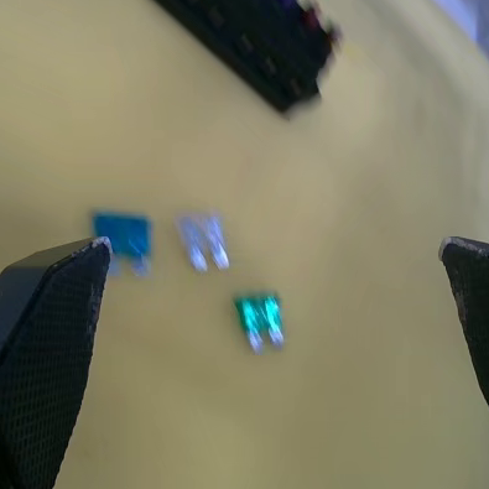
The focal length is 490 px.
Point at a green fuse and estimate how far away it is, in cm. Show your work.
Pixel: (259, 312)
Opposite edges: (256, 296), (262, 347)
Span in the image = √((262 - 256)² + (347 - 296)²) = 51 px
Physical span ≈ 1.7 cm
Distance from the camera = focal length · physical span / span in the image = 490 · 1.7 / 51 = 16.3 cm
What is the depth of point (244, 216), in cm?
18.6
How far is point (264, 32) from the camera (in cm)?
22.3
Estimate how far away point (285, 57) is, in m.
0.229
